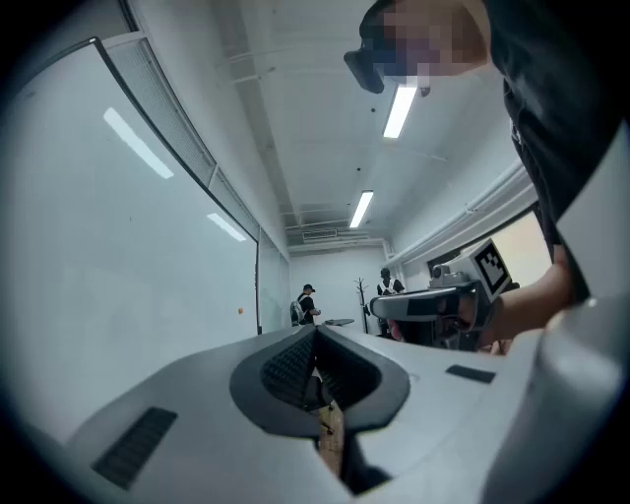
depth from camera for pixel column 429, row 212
2655 millimeters.
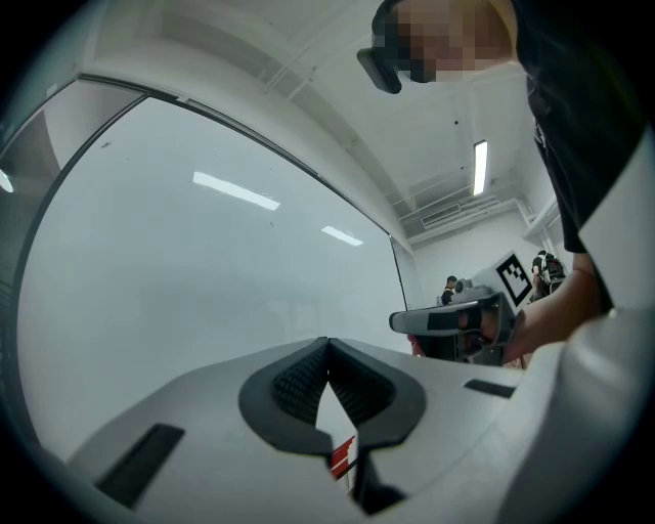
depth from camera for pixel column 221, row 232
226 millimeters.
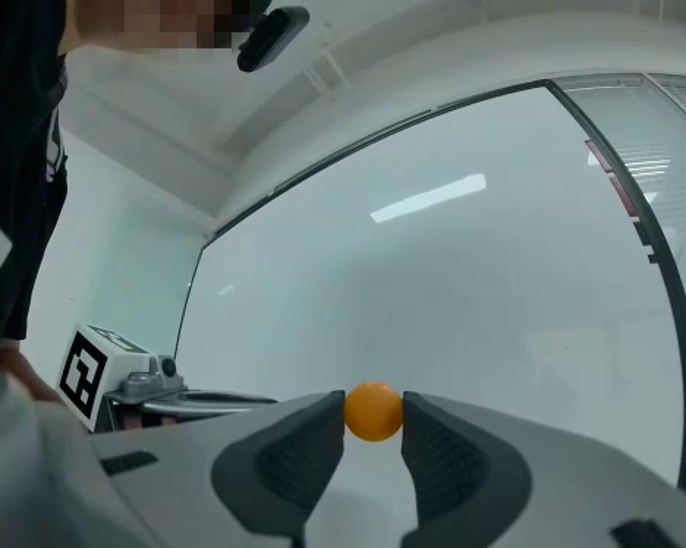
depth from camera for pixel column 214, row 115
2031 millimeters.
